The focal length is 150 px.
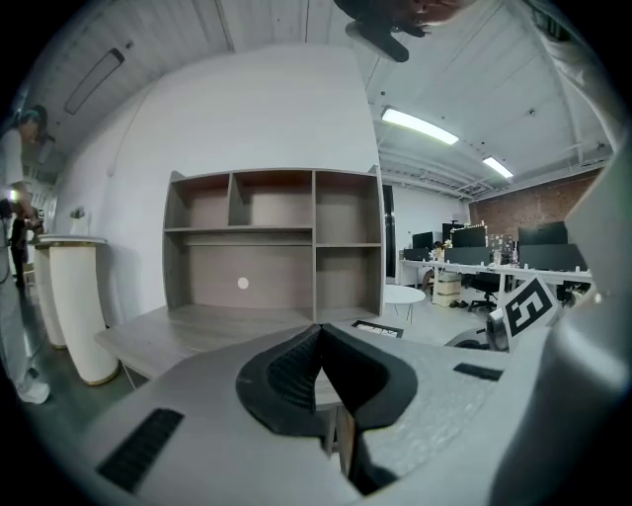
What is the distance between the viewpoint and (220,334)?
14.82 inches

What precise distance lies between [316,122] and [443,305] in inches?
122.05

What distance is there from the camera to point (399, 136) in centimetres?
193.3

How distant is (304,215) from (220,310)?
545 millimetres

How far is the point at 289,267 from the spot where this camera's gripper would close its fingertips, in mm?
535

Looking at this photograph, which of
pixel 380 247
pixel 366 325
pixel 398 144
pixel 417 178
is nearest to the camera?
pixel 366 325

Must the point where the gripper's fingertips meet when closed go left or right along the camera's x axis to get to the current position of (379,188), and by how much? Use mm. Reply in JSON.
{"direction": "right", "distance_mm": 239}

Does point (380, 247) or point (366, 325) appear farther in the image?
point (380, 247)

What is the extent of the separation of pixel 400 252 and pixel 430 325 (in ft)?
7.256

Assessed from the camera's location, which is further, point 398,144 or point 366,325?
point 398,144

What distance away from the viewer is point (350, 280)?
2.146ft

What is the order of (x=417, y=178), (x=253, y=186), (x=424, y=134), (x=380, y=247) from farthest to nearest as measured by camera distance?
(x=417, y=178), (x=424, y=134), (x=253, y=186), (x=380, y=247)

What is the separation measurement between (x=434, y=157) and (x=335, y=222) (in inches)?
130.70

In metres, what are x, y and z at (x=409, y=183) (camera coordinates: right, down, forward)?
(2.345, -1.768, 3.238)

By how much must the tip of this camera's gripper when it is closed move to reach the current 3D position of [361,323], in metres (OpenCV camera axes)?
(0.141, 0.180, 0.347)

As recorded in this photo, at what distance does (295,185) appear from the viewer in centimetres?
62.4

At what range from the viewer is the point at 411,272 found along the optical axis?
137.33 inches

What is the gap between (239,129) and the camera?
602 millimetres

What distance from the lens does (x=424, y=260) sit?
102.95 inches

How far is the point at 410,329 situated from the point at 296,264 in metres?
0.489

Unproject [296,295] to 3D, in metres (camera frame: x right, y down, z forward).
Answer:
(-0.087, 0.183, 0.634)

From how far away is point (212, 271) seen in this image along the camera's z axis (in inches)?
23.42

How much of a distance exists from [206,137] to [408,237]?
422.1 centimetres

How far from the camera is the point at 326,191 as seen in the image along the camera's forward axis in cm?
64.3

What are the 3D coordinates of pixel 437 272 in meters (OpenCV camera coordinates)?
(2.177, 0.346, 2.248)

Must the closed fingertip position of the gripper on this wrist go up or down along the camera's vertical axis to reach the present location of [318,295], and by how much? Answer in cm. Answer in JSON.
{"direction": "down", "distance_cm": 13.1}

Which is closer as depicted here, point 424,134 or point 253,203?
point 253,203
